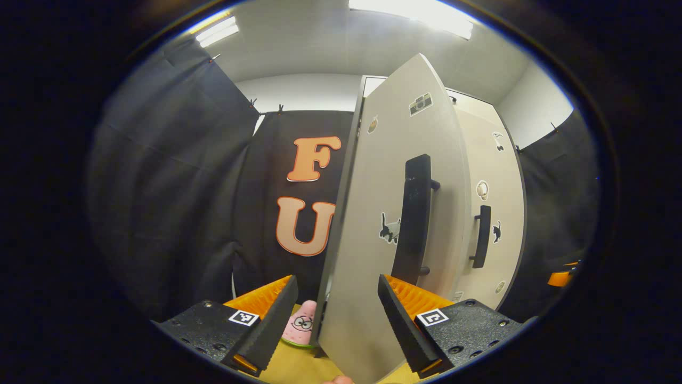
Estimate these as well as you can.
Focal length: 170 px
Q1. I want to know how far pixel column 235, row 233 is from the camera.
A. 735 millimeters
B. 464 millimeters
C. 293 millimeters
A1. A

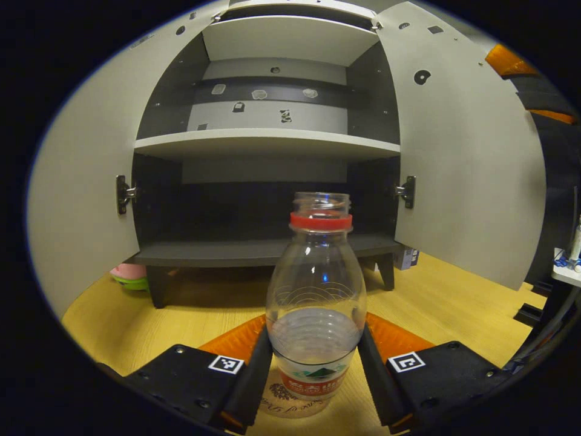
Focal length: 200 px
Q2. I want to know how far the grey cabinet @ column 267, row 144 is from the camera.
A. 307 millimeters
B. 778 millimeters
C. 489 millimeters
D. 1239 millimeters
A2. A

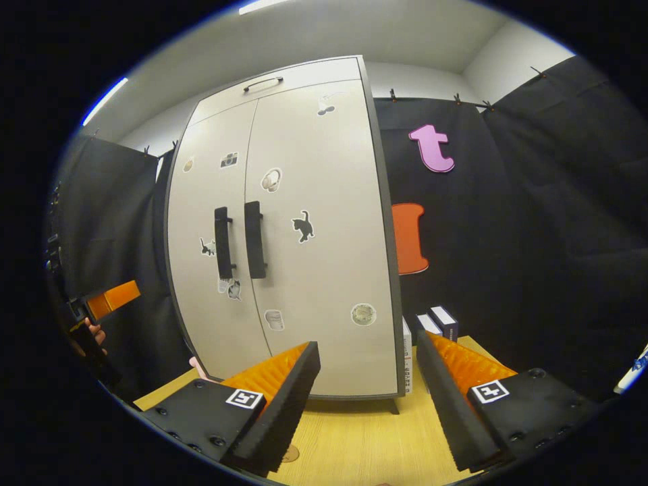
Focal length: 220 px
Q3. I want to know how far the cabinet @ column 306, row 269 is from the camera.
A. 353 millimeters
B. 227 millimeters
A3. A

